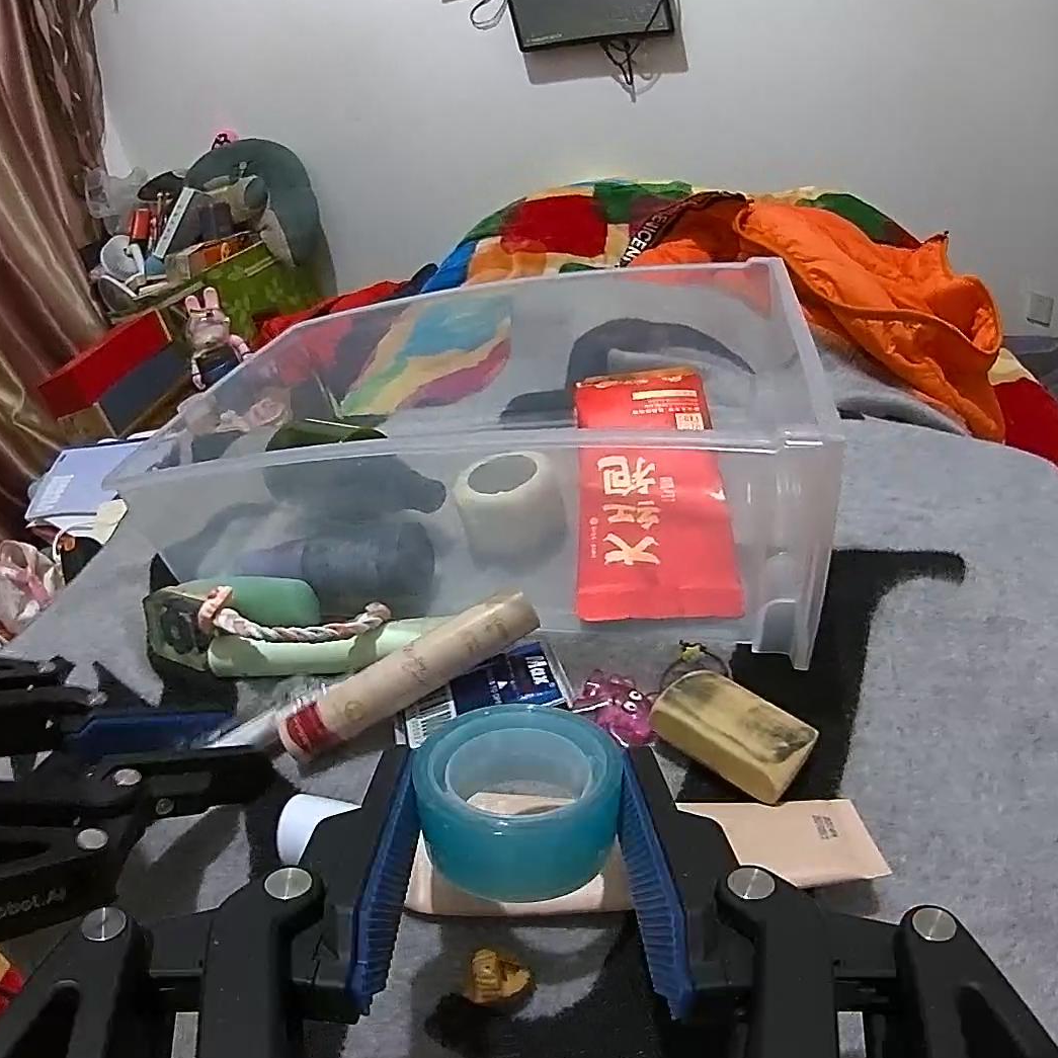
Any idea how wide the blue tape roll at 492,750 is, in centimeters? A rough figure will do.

3

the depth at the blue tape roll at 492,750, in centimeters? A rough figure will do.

12

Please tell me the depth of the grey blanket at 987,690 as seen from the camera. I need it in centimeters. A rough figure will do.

14

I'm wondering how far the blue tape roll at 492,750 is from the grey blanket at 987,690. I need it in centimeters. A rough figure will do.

14

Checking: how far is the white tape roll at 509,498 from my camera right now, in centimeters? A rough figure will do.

16

